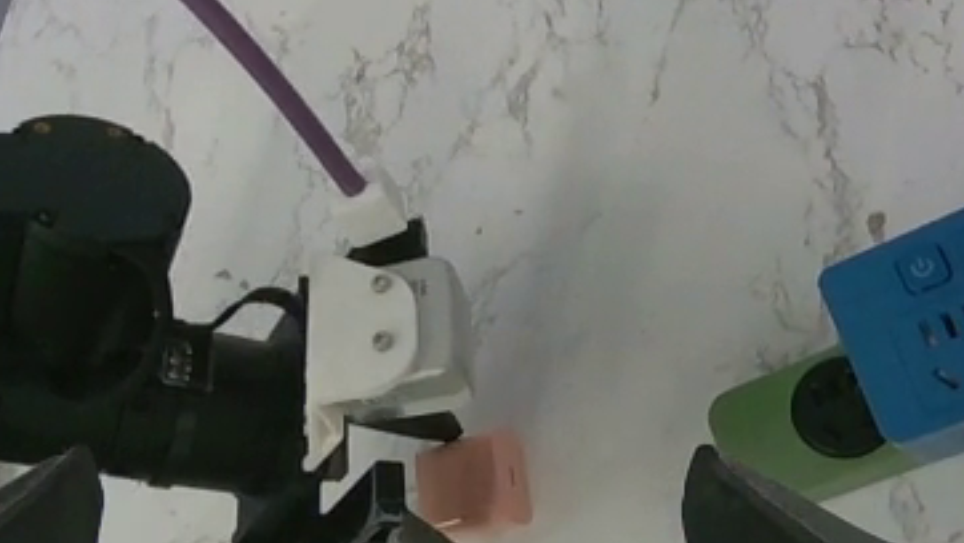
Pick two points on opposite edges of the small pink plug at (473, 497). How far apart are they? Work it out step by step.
Actual size ≈ 4.0 cm
Edge pixels: (464, 440), (479, 532)
Size in pixels = √((479 - 464)² + (532 - 440)²) = 93 px
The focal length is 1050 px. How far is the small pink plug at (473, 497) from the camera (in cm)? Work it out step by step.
Distance from the camera = focal length × actual size / size in pixels = 1050 × 4.0 / 93 = 45.2 cm
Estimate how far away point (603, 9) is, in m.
0.509
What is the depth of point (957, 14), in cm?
41.2
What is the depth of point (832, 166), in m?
0.425
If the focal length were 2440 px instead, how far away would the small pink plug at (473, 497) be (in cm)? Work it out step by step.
Distance from the camera = focal length × actual size / size in pixels = 2440 × 4.0 / 93 = 104.9 cm
